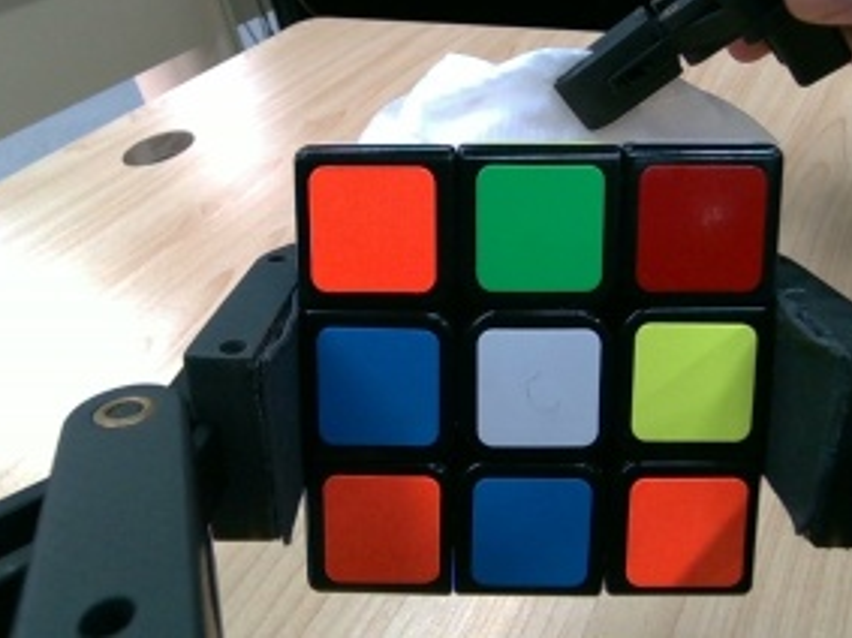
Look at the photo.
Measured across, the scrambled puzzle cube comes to 58 mm.
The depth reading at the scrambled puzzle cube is 81 mm.
